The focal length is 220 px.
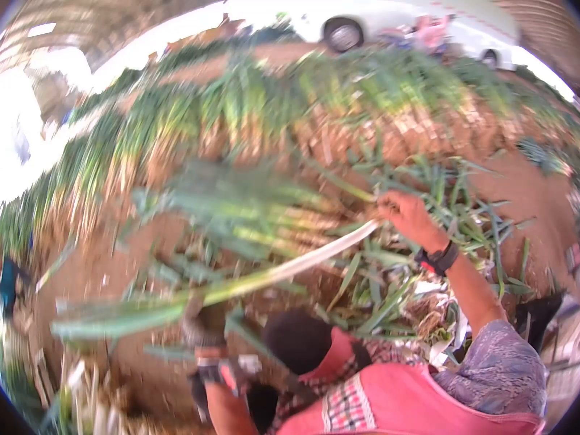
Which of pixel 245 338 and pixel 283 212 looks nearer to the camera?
pixel 245 338

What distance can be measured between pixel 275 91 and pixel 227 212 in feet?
2.983

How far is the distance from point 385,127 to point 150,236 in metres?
1.455

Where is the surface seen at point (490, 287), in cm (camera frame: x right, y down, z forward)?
(33.7, 12.2, 24.5)

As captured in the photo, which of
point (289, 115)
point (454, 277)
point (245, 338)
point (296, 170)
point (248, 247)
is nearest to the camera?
point (454, 277)

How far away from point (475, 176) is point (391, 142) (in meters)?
0.565

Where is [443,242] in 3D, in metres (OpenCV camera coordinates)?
(0.263, 0.046, 0.314)

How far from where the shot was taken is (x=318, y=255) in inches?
16.71

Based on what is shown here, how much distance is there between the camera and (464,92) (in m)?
1.128

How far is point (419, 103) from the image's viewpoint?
1171 millimetres

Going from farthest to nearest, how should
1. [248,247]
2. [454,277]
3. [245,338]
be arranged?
[248,247] → [245,338] → [454,277]

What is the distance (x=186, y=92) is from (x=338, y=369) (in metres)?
1.778

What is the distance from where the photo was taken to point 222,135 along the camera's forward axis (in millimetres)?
1172

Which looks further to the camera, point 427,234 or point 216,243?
point 216,243

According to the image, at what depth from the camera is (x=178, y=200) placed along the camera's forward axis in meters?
1.076

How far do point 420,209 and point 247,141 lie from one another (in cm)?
96.9

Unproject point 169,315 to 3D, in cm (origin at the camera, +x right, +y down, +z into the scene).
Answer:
(-21.6, 17.8, 32.9)

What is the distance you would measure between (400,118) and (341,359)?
134.5cm

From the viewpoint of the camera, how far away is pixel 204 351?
0.309 meters

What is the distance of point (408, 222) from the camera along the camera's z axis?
34.5cm

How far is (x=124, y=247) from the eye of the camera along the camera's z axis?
1.007 m

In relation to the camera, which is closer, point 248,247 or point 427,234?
point 427,234

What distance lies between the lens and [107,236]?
41.64 inches
